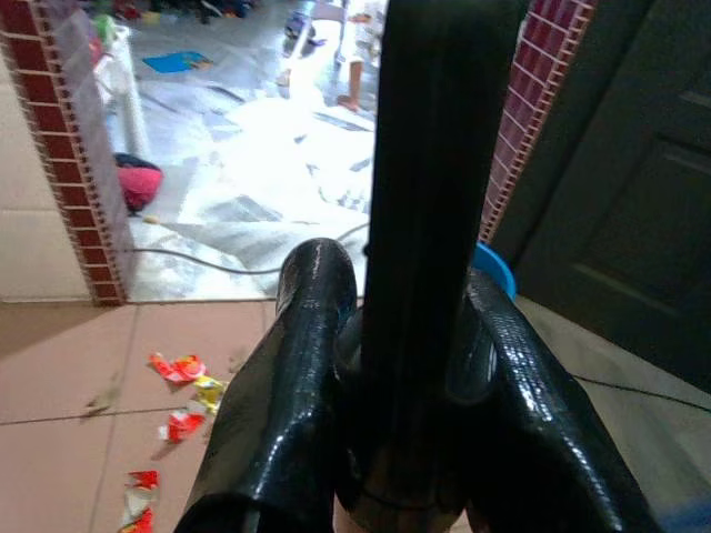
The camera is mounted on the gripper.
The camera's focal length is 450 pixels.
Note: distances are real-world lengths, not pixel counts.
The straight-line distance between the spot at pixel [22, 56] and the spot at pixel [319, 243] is 30.7 inches.
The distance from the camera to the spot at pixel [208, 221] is 50.4 inches.
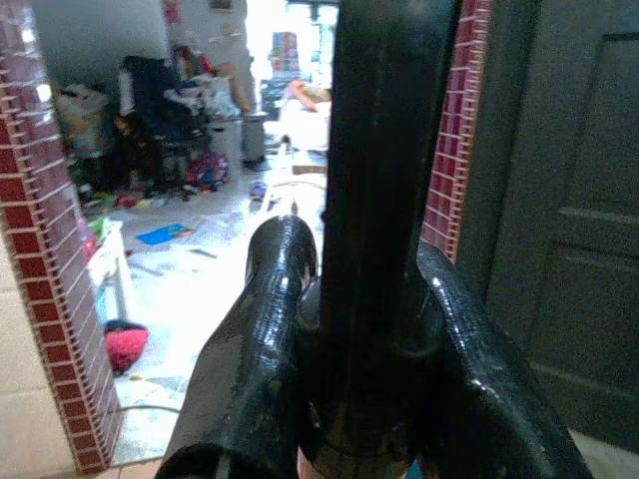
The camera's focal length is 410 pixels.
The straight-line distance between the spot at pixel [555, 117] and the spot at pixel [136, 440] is 48.7 inches.
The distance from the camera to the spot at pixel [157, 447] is 39.8 inches.
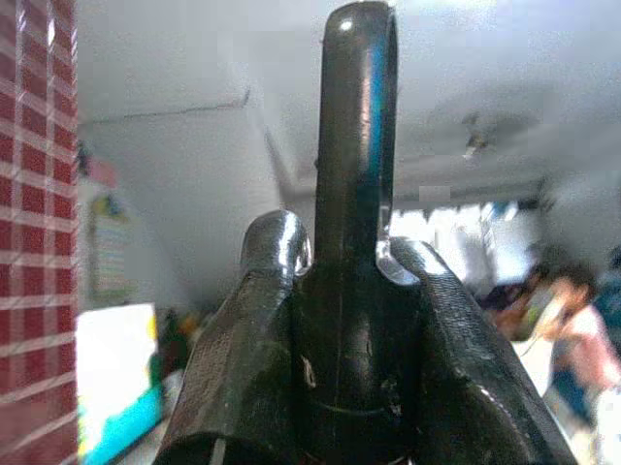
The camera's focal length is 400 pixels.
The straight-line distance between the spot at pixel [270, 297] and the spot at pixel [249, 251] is 0.8 inches.
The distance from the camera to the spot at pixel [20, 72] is 17.3 inches.
